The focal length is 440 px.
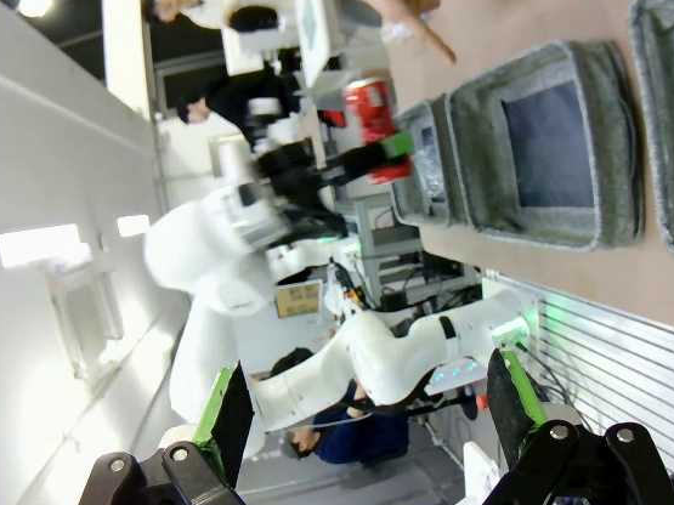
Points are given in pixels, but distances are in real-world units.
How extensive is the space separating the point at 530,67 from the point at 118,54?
573.5 cm

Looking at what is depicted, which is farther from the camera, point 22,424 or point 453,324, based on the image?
point 22,424

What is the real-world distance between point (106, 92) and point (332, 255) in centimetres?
344.8

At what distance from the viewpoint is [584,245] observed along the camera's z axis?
0.402m

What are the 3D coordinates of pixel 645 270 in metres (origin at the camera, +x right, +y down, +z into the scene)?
(0.335, 0.019, 0.402)

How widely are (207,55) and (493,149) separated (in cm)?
587.3

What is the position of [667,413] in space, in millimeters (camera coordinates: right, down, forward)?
(512, 253, 522)

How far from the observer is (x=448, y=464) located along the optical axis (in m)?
4.137

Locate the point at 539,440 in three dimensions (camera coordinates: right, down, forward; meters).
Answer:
(0.048, 0.045, 0.091)

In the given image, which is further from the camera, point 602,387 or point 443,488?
point 443,488

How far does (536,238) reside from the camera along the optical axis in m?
0.514

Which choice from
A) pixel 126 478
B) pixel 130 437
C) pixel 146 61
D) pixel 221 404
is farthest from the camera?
pixel 146 61

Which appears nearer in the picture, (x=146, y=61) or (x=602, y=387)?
(x=602, y=387)

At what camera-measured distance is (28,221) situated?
2.328 metres

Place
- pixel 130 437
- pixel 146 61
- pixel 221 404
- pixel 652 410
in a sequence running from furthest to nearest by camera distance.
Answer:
pixel 146 61 > pixel 130 437 > pixel 652 410 > pixel 221 404

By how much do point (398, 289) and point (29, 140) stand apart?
269.3 cm

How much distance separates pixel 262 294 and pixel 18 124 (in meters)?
2.841

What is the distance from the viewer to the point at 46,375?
2.116 m

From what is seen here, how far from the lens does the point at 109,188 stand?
3.888 meters

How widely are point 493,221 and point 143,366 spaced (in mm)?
3765

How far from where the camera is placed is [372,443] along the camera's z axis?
2.850 m

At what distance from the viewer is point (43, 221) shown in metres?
2.523

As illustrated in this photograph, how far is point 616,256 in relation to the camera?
44.7cm
